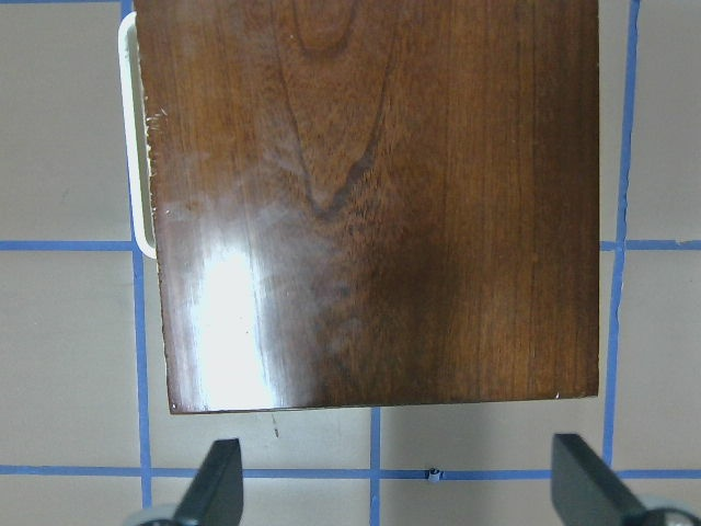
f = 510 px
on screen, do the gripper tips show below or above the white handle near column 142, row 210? below
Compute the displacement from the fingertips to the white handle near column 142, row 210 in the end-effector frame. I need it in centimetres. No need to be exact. left by 16 centimetres; up by 7 centimetres; forward by 20 centimetres
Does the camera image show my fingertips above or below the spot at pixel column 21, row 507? above
